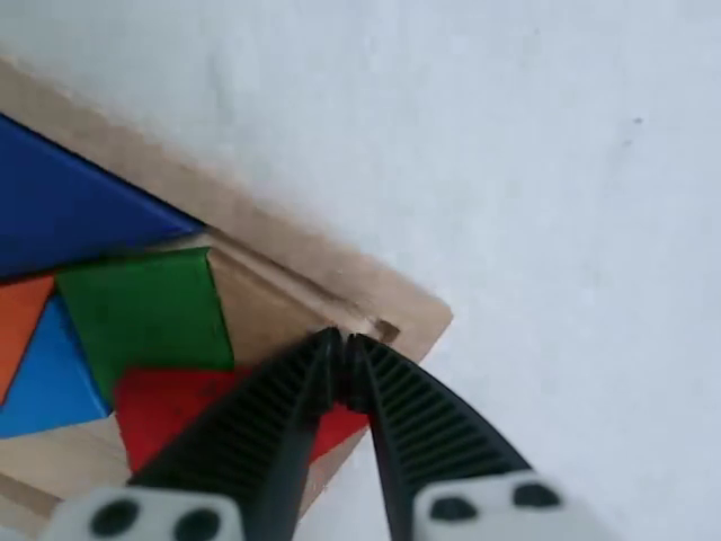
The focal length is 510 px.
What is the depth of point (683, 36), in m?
0.109
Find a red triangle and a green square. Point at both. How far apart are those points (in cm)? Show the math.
Red triangle: pixel (156, 400), depth ≈ 12.4 cm
Green square: pixel (147, 310), depth ≈ 12.3 cm
Offset across the image ≈ 2.2 cm
Depth offset = 12.4 - 12.3 = 0.1 cm
Straight-line distance = √(offset across the image² + depth offset²) = √(2.2² + 0.1²) = 2.2 cm
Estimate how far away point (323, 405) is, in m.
0.114
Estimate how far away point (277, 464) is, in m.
0.086
